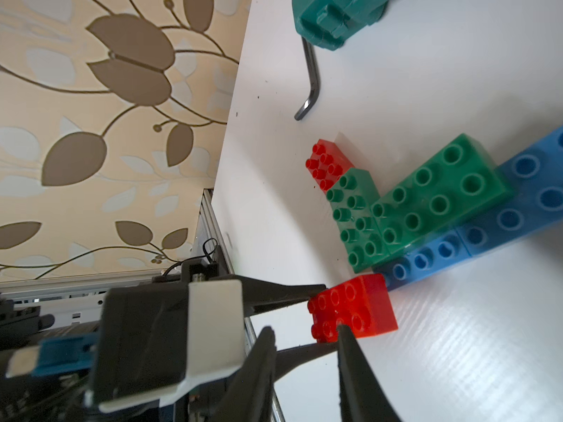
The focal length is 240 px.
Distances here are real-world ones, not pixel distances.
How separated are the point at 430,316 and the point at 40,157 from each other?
28.23 inches

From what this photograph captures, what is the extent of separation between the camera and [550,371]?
10.1cm

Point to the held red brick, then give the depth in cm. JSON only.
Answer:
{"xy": [357, 310], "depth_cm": 14.5}

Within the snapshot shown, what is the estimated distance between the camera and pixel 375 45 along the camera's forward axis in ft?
0.615

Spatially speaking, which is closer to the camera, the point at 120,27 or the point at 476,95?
the point at 476,95

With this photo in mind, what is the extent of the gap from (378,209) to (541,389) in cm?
10.8

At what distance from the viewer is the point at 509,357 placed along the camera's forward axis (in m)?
0.113

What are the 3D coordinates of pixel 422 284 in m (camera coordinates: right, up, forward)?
(0.094, -0.045, 0.150)

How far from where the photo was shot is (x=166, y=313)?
10.4 cm

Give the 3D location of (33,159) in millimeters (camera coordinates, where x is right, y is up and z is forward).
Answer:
(-501, 98, 522)

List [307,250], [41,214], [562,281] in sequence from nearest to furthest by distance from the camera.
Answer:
[562,281] → [307,250] → [41,214]

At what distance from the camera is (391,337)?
168mm

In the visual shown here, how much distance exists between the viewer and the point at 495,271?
0.118 meters

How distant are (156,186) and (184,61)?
295 mm

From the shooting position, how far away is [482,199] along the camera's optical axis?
0.324 feet

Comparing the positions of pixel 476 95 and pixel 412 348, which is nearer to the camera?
pixel 476 95

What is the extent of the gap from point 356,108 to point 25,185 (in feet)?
2.269

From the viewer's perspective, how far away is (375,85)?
186mm
